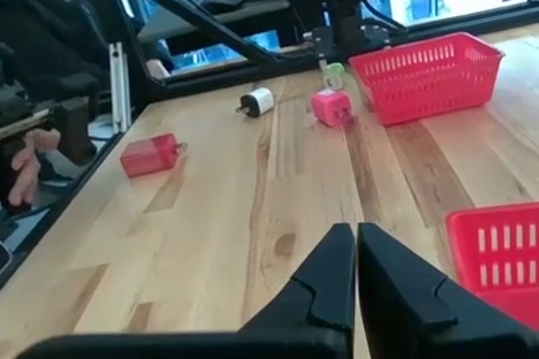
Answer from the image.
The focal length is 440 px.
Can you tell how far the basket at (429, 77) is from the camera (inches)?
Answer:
That's 18.2 inches.
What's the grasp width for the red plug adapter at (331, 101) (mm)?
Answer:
47 millimetres wide.
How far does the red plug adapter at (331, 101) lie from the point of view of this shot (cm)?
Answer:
Around 50.6 centimetres.
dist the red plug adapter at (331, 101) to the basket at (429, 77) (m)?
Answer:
Around 0.114 metres.
